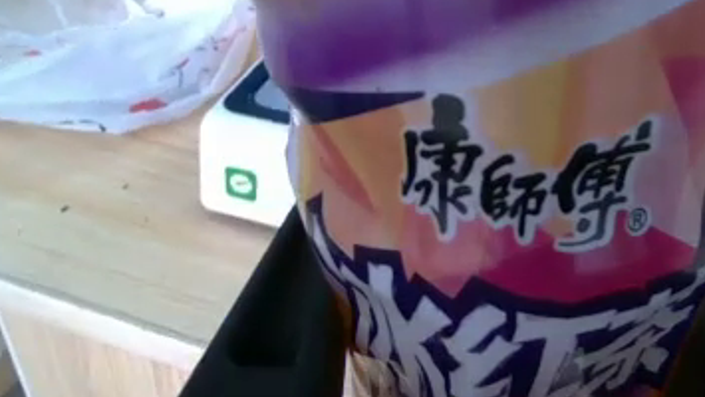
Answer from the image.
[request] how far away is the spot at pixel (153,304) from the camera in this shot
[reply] ~31.2 centimetres.
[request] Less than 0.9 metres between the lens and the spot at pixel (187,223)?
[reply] Yes.
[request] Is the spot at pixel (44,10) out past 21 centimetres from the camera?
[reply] Yes.
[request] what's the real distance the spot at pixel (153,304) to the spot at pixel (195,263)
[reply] ~3.0 centimetres.
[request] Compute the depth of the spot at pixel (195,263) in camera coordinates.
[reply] ~33.3 centimetres.
